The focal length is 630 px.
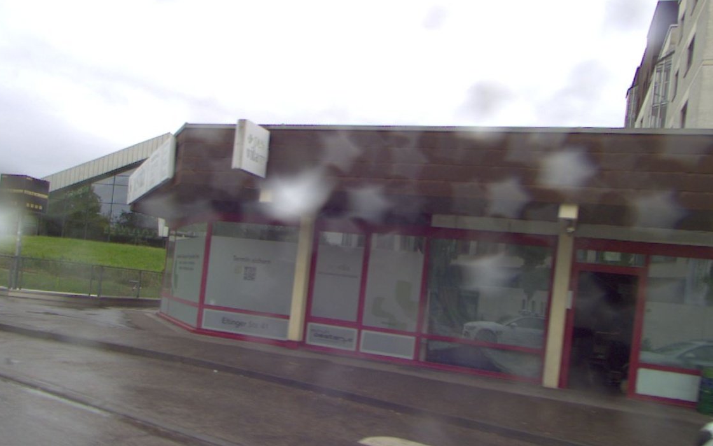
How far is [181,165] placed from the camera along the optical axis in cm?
1204

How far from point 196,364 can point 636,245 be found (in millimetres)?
7861

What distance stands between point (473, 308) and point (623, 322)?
182 inches

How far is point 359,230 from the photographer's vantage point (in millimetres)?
13018

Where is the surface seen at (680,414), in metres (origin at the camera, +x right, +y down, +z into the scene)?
(5.10, 2.92, 9.99)

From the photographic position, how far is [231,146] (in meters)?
11.6

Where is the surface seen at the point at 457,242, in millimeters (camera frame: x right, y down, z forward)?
(1964, 370, 12507)

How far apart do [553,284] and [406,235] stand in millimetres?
2919

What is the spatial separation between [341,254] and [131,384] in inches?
239

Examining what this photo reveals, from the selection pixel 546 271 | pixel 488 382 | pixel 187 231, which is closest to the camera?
pixel 488 382

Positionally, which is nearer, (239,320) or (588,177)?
(588,177)

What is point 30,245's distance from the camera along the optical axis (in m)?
59.2

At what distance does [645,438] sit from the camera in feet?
25.3

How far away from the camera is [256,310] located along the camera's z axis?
13545mm

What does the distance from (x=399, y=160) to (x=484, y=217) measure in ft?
8.55

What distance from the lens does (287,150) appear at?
1122 cm

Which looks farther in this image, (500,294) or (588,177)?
(500,294)

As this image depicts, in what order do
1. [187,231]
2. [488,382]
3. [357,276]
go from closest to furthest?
[488,382]
[357,276]
[187,231]

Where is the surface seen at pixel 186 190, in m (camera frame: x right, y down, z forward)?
(-3.52, -0.64, 12.91)

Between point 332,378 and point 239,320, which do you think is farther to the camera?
point 239,320

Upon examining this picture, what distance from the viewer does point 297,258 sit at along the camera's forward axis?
1311 cm

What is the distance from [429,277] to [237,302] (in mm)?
4235

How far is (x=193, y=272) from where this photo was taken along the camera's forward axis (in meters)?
15.0
